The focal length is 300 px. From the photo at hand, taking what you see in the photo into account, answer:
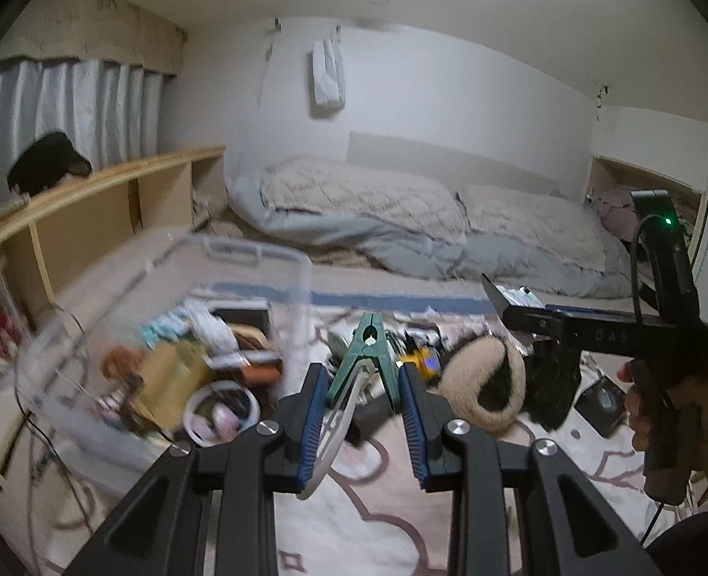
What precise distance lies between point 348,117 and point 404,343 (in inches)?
40.70

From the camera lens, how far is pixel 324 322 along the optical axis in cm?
61.1

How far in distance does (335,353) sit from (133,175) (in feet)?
2.191

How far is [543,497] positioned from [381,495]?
12.76 inches

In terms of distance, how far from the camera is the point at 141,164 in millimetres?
575

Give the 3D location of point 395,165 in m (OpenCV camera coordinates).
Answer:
(0.186, -0.555, 1.246)

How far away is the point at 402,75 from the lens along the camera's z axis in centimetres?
104.2

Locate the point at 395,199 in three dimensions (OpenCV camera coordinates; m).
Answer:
(0.136, -0.288, 0.925)

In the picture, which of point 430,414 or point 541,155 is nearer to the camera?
point 430,414

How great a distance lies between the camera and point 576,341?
0.132m

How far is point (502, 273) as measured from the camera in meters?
0.922

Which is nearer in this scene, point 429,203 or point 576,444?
point 576,444

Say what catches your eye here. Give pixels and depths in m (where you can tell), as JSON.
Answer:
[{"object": "green spring clip", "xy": [369, 352], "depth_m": 0.128}, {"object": "wooden shelf", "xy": [99, 194]}, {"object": "clear plastic bin", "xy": [286, 275]}]

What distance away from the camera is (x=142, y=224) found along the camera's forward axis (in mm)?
938

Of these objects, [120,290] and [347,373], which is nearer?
[347,373]

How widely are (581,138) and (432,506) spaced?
6.156 feet

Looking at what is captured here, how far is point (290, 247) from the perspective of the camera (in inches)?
35.74

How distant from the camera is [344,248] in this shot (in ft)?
2.998
